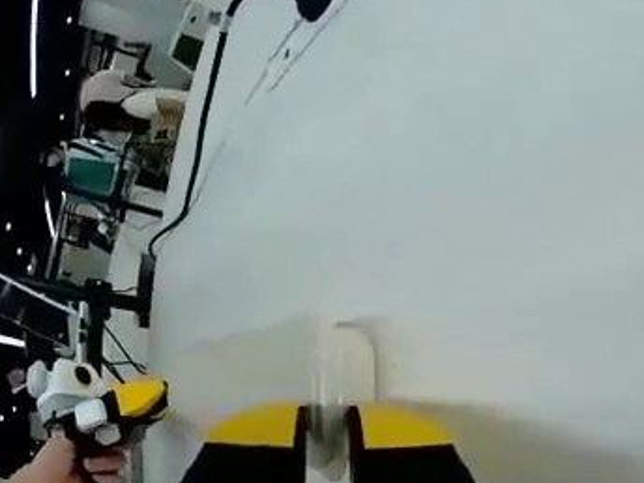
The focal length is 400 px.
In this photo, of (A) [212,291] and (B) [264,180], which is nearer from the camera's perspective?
(B) [264,180]

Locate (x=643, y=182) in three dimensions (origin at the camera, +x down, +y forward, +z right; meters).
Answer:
(-0.014, 0.076, 0.083)

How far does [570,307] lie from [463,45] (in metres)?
0.107

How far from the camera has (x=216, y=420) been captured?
0.288 metres

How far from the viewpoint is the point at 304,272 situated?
21.0 centimetres

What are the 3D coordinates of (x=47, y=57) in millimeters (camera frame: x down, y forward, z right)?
(-2198, 3518, -3306)

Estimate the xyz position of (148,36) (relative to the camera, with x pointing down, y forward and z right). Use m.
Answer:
(-2.434, 3.920, -2.064)

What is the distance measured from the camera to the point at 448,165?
0.137 metres

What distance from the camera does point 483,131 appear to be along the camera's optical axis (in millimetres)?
125

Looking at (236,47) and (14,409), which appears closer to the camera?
(236,47)

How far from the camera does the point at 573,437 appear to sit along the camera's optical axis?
0.080 m

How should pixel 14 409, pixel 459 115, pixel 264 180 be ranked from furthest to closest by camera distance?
pixel 14 409 → pixel 264 180 → pixel 459 115

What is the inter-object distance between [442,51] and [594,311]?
0.117 metres

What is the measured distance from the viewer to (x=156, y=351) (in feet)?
1.759

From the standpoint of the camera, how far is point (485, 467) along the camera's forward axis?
100mm

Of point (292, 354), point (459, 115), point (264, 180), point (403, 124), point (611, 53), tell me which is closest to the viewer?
point (611, 53)

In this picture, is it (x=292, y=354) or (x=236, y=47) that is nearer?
(x=292, y=354)

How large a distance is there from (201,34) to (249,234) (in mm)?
3088

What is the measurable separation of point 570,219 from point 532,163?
0.073ft

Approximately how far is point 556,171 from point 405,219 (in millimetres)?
65

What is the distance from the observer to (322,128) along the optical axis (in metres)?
0.220

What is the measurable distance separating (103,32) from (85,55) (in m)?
0.370

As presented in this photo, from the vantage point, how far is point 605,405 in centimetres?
7.5
